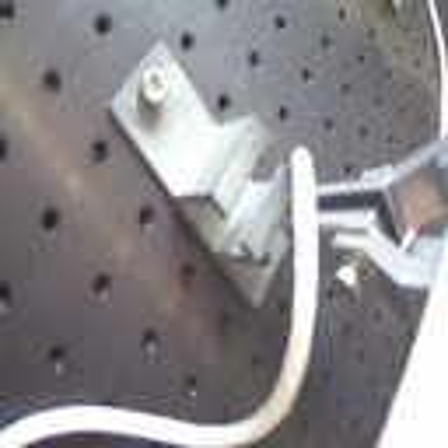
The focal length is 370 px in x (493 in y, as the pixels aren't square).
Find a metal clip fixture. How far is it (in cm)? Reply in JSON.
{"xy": [204, 166], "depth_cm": 12.8}
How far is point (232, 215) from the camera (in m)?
0.149
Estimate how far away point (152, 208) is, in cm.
13.1
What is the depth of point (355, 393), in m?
0.212
